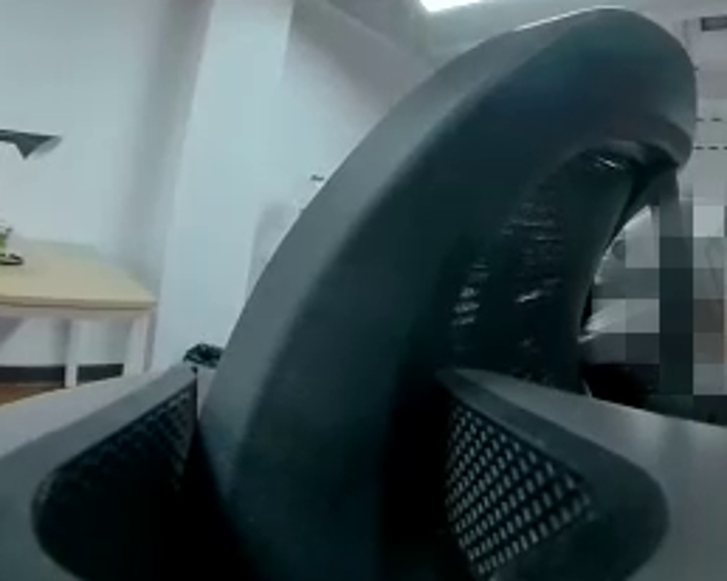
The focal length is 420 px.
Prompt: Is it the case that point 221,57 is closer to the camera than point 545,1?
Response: Yep.

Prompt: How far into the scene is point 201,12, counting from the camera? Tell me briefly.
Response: Point 201,12 has a depth from the camera of 6.2 ft.

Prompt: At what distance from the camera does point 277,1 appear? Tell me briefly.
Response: Looking through the camera, point 277,1 is about 6.7 ft away.

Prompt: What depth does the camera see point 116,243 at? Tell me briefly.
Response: Point 116,243 appears at a camera distance of 6.5 ft.

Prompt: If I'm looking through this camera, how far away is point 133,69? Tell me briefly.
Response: The distance between the lens and point 133,69 is 5.8 ft.

